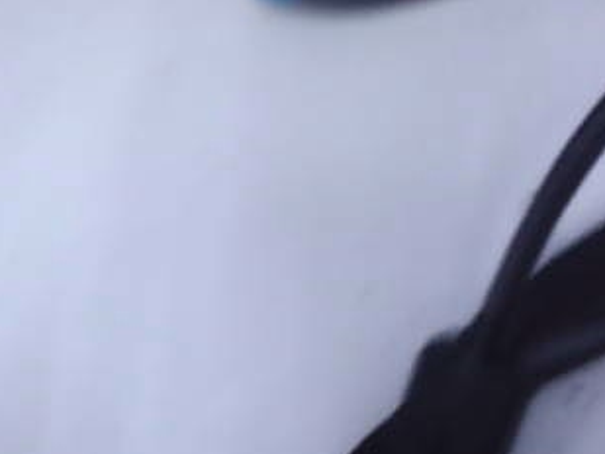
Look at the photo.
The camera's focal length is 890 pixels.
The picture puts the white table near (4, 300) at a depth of 0.194 m.
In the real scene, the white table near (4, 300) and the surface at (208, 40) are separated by 0.074 m, point to point.
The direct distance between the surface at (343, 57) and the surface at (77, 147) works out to 0.067 m.
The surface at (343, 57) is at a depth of 0.180 m.
